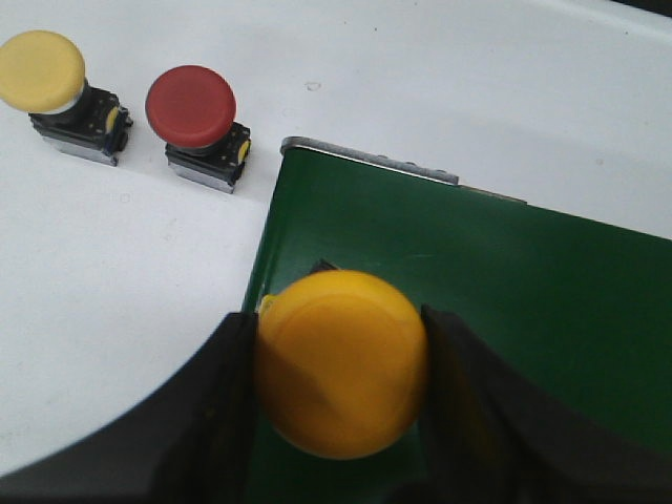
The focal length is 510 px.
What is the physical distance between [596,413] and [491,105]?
18.7 centimetres

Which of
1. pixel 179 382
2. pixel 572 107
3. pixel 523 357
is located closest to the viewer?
pixel 179 382

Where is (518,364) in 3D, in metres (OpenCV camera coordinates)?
(0.076, 0.057, 0.216)

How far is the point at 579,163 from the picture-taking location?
0.316m

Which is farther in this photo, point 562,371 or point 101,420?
point 101,420

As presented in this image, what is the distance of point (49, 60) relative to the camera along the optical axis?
0.222 meters

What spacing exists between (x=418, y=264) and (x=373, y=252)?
0.020 meters

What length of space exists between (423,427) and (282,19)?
0.275m

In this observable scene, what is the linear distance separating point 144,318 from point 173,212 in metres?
0.059

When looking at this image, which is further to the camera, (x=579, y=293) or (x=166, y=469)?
(x=579, y=293)

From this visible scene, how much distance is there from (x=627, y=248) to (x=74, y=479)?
0.773 feet

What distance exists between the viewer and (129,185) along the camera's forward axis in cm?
28.9

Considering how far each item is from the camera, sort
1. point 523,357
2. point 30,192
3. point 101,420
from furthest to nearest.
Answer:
point 30,192 → point 101,420 → point 523,357

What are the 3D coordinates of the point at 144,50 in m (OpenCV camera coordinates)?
(-0.115, -0.106, 0.309)

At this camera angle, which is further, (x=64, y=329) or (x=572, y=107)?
(x=572, y=107)

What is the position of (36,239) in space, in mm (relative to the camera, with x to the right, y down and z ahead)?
(-161, 6, 278)

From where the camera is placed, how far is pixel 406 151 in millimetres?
308

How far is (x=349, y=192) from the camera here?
0.226 meters

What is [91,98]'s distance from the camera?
25.7 centimetres

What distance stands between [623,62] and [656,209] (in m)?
0.100

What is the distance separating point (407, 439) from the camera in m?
0.204

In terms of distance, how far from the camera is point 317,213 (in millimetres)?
223

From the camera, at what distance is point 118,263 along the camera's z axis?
0.913 feet
